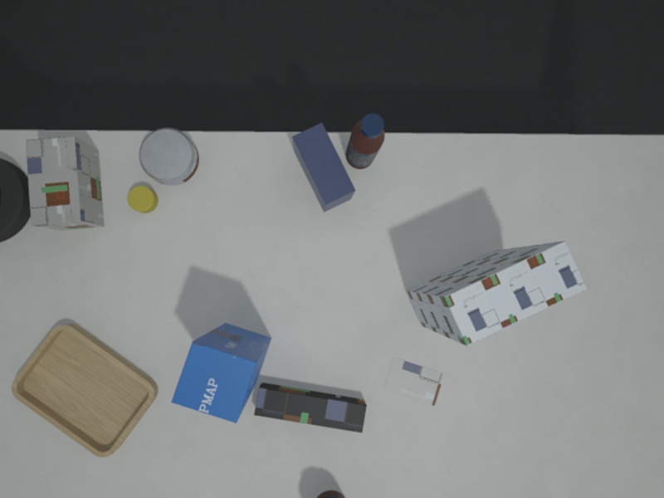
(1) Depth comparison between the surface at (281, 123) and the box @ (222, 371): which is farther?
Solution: The surface at (281, 123) is further away.
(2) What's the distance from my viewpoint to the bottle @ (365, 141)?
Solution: Maybe 24.4 inches.
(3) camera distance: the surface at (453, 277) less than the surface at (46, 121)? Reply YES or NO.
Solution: YES.
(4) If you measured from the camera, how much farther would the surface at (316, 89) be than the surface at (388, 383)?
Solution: About 28.7 inches.
